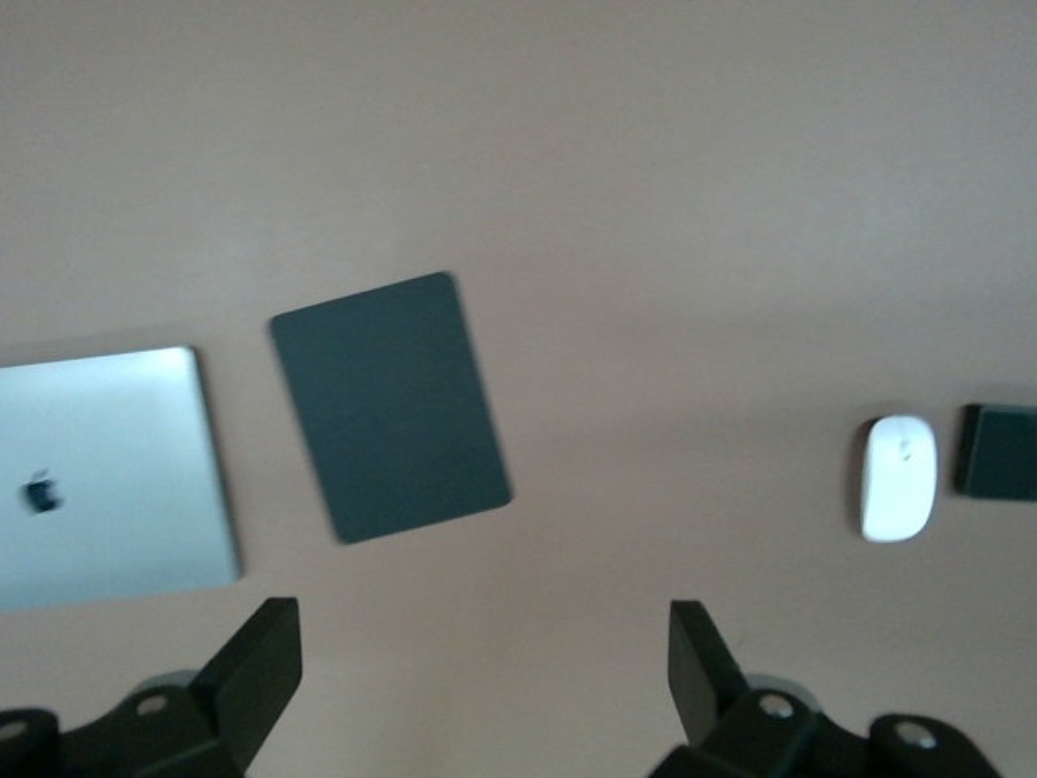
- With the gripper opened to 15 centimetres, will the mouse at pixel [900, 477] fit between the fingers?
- yes
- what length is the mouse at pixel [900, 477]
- approximately 11.4 centimetres
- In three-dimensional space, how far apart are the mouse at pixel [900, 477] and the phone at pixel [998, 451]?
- approximately 9.9 centimetres
